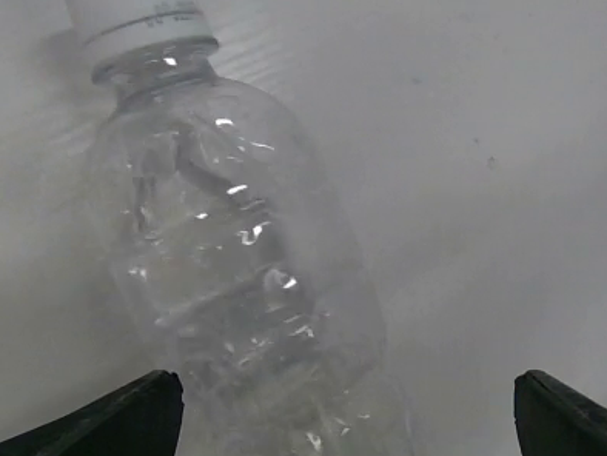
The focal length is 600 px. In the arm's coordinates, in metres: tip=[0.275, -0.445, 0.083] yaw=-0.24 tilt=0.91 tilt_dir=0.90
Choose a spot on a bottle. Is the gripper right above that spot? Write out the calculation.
Bottle: pixel (238, 271)
Going straight down, the gripper lands at: (330, 374)
Error right in the picture ≈ -0.022 m
Error up in the picture ≈ 0.028 m
Picture right, in the arm's axes = (cos(yaw), sin(yaw)) = (cos(-0.24), sin(-0.24)) = (0.971, -0.238)
Picture up, in the arm's axes = (-sin(yaw), cos(yaw)) = (0.238, 0.971)
Move = error right · picture right + error up · picture up = -0.022 · (0.971, -0.238) + 0.028 · (0.238, 0.971) = (-0.015, 0.032) m
New position = tip + move = (0.275, -0.445) + (-0.015, 0.032) = (0.260, -0.413) m
Distance to move = √((-0.015)² + 0.032²) = 0.035 m
Lined up (within 0.02 m)? 0.035 ≥ 0.02, so no
